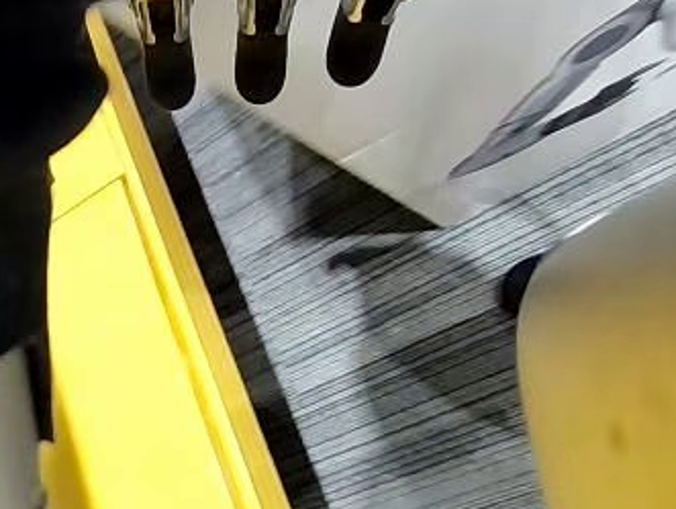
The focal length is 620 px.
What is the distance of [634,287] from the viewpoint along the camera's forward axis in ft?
0.424

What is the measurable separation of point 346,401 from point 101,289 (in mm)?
271

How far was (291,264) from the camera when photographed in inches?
24.71

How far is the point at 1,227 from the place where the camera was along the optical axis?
0.056 metres

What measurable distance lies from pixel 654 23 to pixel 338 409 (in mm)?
420

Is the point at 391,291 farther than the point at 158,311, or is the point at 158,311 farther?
the point at 391,291

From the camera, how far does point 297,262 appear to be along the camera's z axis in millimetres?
626

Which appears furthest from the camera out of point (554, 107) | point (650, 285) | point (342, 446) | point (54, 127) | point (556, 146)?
point (342, 446)

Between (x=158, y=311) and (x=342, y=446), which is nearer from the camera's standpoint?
(x=158, y=311)

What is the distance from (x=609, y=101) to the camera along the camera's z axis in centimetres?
42.7

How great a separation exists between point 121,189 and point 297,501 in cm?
36.6

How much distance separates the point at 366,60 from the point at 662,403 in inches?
3.70

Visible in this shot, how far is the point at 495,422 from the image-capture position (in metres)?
0.573

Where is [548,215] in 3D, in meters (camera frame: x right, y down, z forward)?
(0.171, -0.034, 0.558)

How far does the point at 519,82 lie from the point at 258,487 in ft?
1.041

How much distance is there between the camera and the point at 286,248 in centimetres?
62.9

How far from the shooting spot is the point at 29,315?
65 mm

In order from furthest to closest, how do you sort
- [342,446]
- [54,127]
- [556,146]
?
1. [342,446]
2. [556,146]
3. [54,127]

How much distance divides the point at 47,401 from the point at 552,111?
0.362 m

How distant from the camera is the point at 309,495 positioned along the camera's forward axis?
0.626 meters

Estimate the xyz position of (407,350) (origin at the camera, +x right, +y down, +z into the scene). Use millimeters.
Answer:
(59, 87, 593)

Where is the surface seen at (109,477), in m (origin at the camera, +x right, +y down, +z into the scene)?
(-0.165, 0.161, 0.438)

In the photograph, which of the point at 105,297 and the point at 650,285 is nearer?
the point at 650,285
